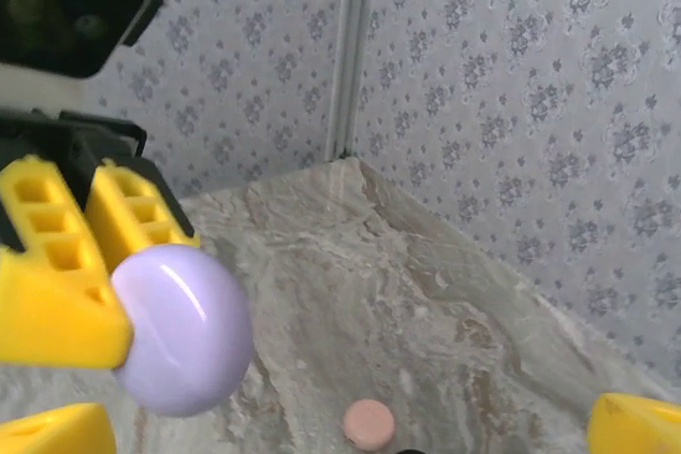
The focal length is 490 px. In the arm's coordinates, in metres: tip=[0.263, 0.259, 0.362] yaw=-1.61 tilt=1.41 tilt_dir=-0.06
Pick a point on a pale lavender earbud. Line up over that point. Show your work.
Pale lavender earbud: pixel (190, 355)
Where the gripper would land: below the picture
Error right in the picture: about -0.039 m
Error up in the picture: about 0.029 m
Picture right, in the arm's axes = (cos(yaw), sin(yaw)) = (cos(-1.61), sin(-1.61)) = (-0.039, -0.999)
Picture up, in the arm's axes = (-sin(yaw), cos(yaw)) = (0.999, -0.039)
Move = error right * picture right + error up * picture up = -0.039 * (-0.039, -0.999) + 0.029 * (0.999, -0.039) = (0.030, 0.038) m
Goal = tip + move = (0.263, 0.259) + (0.030, 0.038) = (0.293, 0.297) m
Distance to move = sqrt(0.030^2 + 0.038^2) = 0.048 m
Lined up before moving (within 0.02 m)? 0.048 >= 0.02, so no
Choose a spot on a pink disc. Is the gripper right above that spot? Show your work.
Pink disc: pixel (370, 424)
Where the gripper would land: below the picture
Error right in the picture: about 0.061 m
Error up in the picture: about 0.218 m
Picture right, in the arm's axes = (cos(yaw), sin(yaw)) = (cos(-1.61), sin(-1.61)) = (-0.039, -0.999)
Picture up, in the arm's axes = (-sin(yaw), cos(yaw)) = (0.999, -0.039)
Move = error right * picture right + error up * picture up = 0.061 * (-0.039, -0.999) + 0.218 * (0.999, -0.039) = (0.215, -0.069) m
Goal = tip + move = (0.263, 0.259) + (0.215, -0.069) = (0.478, 0.190) m
Distance to move = sqrt(0.215^2 + (-0.069)^2) = 0.226 m
Lined up (within 0.02 m)? 0.226 >= 0.02, so no
